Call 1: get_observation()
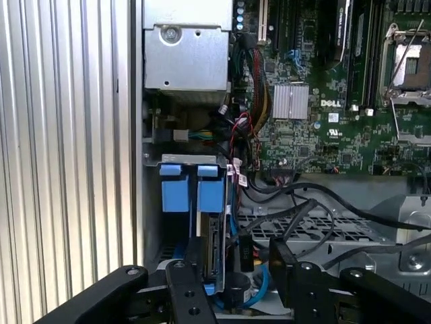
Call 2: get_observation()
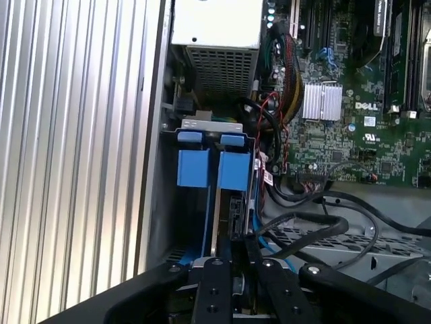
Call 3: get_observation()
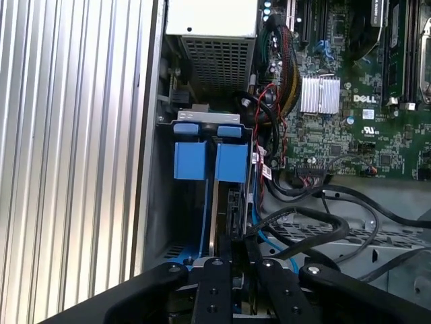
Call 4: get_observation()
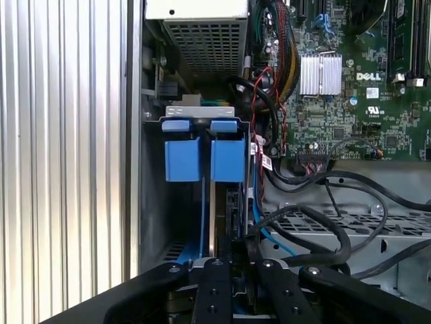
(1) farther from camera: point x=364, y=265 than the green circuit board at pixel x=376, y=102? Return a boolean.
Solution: False
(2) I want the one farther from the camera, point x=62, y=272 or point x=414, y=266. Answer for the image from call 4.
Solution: That's point x=62, y=272.
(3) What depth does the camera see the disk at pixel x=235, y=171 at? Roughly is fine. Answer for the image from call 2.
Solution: That's 188 mm.
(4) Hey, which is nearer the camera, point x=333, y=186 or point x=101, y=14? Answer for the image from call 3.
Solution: I'd say point x=333, y=186.
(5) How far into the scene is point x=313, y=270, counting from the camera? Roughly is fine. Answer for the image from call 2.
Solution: That's 99 mm.
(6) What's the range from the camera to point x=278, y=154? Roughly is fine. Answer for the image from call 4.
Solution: Around 300 mm.
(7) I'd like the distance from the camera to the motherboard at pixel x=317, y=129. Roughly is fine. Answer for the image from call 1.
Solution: The depth is 350 mm.
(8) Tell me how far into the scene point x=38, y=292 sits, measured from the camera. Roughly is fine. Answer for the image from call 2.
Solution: Maybe 349 mm.
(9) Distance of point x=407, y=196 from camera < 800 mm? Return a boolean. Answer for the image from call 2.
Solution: True
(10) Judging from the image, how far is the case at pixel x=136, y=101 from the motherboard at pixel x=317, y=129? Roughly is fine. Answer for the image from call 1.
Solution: 245 mm or so.
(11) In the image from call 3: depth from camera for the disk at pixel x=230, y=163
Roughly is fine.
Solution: Depth: 185 mm.
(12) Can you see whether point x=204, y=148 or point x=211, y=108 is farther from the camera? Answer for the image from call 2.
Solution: Probably point x=211, y=108.
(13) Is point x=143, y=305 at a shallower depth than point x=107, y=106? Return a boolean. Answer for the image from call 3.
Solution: True
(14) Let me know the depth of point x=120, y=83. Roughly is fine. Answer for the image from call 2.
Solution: 365 mm.
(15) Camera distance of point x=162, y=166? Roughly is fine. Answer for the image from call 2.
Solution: The camera is 202 mm from point x=162, y=166.
